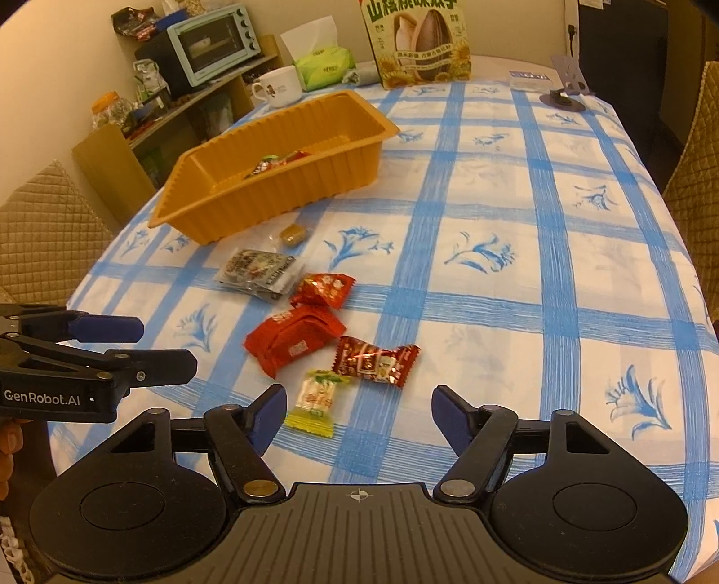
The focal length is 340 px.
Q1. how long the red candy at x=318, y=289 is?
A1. 4.2 cm.

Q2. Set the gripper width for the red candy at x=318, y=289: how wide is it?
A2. 2.4 cm.

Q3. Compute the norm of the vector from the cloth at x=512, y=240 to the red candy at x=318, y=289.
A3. 16.7 cm.

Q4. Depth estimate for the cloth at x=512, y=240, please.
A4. 26.1 cm.

